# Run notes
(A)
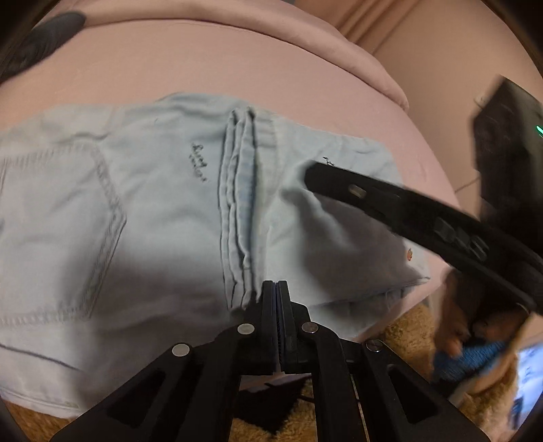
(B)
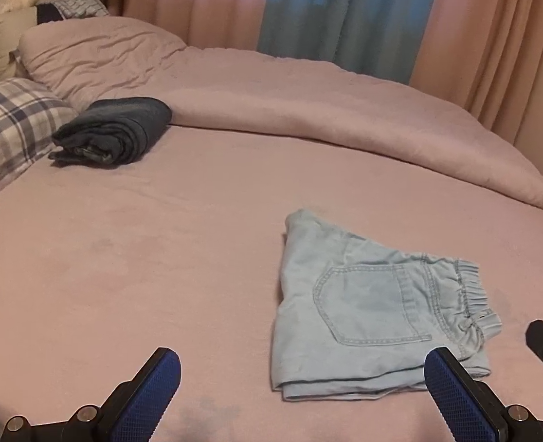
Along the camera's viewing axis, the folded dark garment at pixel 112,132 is 47.7 centimeters out.
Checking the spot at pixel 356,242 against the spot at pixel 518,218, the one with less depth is the spot at pixel 356,242.
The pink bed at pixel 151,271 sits 31.7 centimeters from the camera.
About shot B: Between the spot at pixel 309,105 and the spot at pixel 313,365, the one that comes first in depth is the spot at pixel 313,365.
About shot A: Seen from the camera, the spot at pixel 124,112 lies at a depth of 11.3 centimeters.
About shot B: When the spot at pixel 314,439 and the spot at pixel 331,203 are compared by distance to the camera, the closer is the spot at pixel 314,439.
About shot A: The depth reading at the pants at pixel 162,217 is 10.2 centimeters.
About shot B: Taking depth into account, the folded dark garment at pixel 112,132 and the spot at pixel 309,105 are 43.4 centimeters apart.
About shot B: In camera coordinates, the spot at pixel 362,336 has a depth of 25.9 centimeters.
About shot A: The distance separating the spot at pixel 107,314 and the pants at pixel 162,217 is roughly 5.9 centimeters.
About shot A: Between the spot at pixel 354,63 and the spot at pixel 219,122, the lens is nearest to the spot at pixel 219,122.
